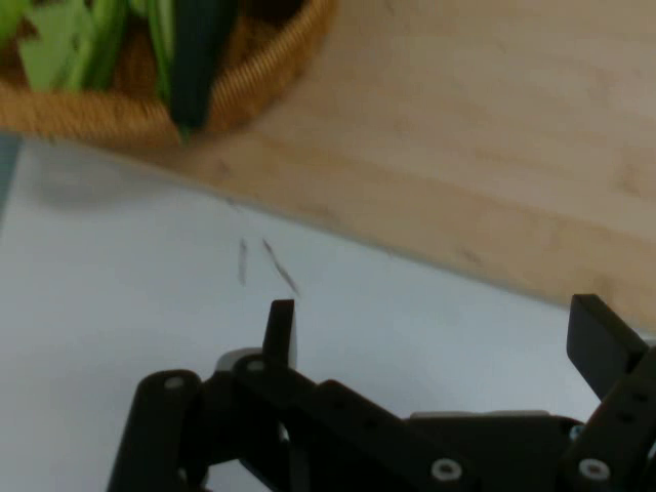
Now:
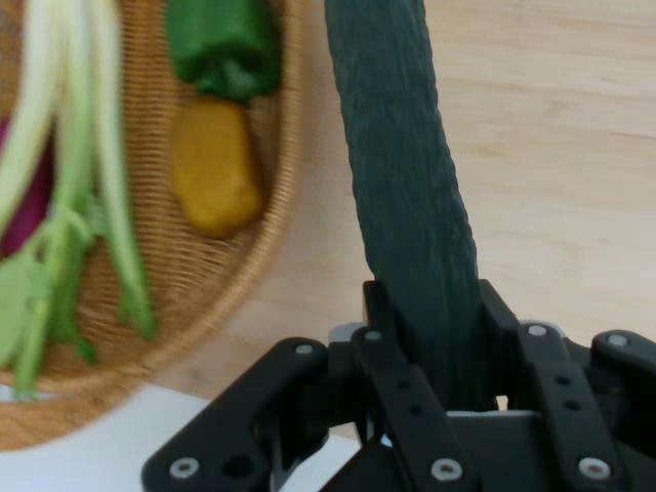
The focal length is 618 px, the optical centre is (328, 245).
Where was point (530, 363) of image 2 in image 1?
on the gripper
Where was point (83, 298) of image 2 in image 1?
[116, 79]
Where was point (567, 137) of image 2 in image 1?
out of view
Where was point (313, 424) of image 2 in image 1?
moved
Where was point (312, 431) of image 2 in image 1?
moved
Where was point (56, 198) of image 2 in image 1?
out of view
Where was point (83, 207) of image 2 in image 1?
out of view
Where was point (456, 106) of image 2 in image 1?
out of view
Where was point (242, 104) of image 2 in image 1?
out of view
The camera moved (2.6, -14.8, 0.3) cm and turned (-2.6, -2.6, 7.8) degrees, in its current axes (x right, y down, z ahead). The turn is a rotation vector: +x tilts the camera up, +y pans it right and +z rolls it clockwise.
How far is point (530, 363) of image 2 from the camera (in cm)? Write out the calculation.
Same point in image 1: it moves with the camera, so can't triangulate
Estimated depth ≈ 12.9 cm
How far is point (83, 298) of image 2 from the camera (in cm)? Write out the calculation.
Same point in image 1: (116, 79)
Lens distortion: small
Corrected for the turn = (116, 79) rotated by (2.6, 2.6, -7.8) degrees = (122, 80)
Disparity in y = 80 − 298 = -218 px
Pixels from centre = 80 − 245 = -165 px
Depth = (focal length × move down − pixels from centre × move ahead) / disparity = (618 × (-14.8) − (-165) × 0.3) / (-218) = (-9146.4 − (-49.5)) / (-218) = -9096.9 / (-218) = 41.7 cm
